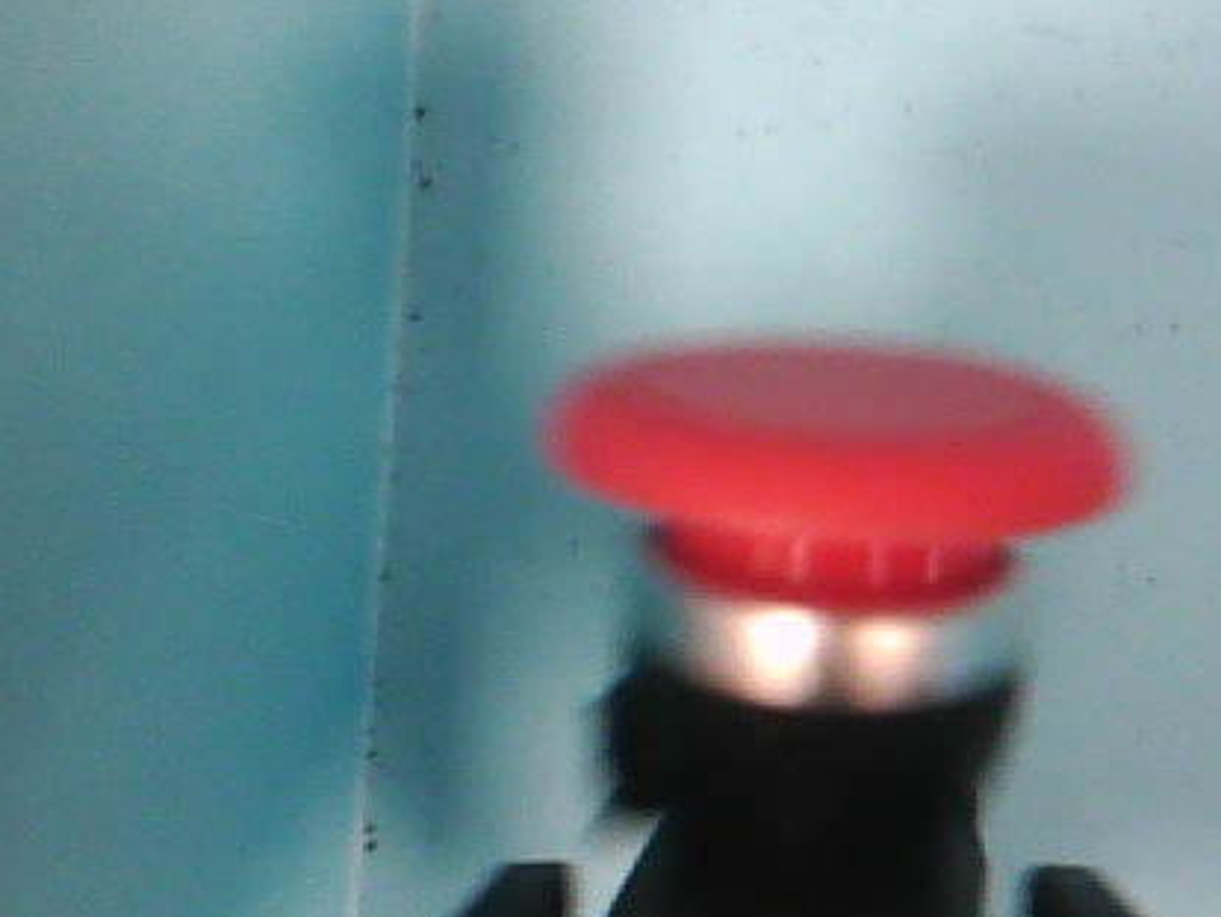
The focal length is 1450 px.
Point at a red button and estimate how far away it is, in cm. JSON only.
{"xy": [833, 449], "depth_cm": 14.3}
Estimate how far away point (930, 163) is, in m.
0.171
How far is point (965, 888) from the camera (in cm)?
14.9
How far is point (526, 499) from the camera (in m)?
0.174
